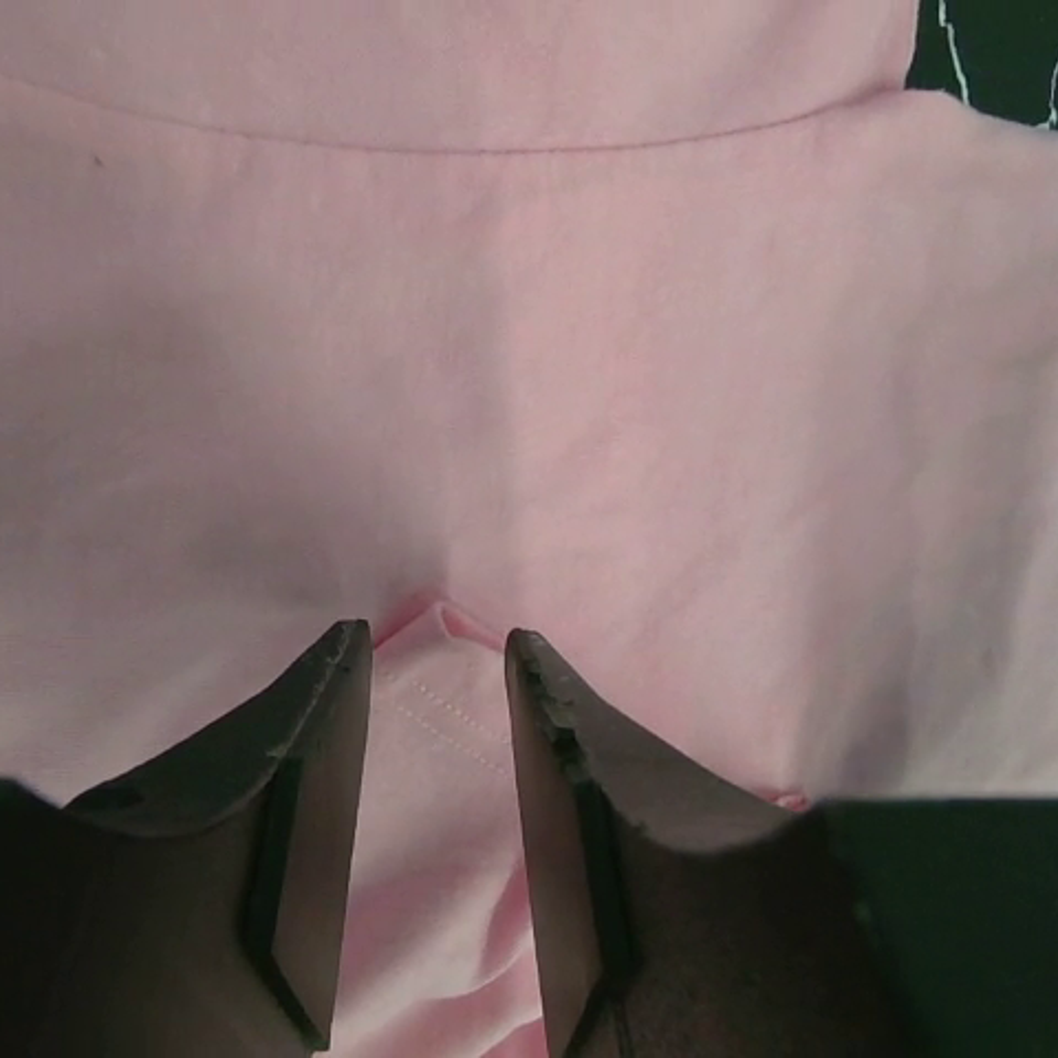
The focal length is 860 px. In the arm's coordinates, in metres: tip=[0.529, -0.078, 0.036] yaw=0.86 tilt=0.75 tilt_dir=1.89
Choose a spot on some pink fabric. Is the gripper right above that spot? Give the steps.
Pink fabric: at (402, 331)
Spot straight below the gripper: (396, 615)
Offset right in the picture ≈ 0.000 m
Offset up in the picture ≈ 0.053 m
Picture right, in the arm's axes = (cos(yaw), sin(yaw)) = (cos(0.86), sin(0.86)) = (0.652, 0.758)
Picture up, in the arm's axes = (-sin(yaw), cos(yaw)) = (-0.758, 0.652)
Move = offset right × picture right + offset up × picture up = 0.000 × (0.652, 0.758) + 0.053 × (-0.758, 0.652) = (-0.040, 0.035) m
Goal = tip + move = (0.529, -0.078) + (-0.040, 0.035) = (0.489, -0.043) m
Length of the move = √((-0.040)² + 0.035²) = 0.053 m
Lined up (within 0.02 m)? 0.053 ≥ 0.02, so no
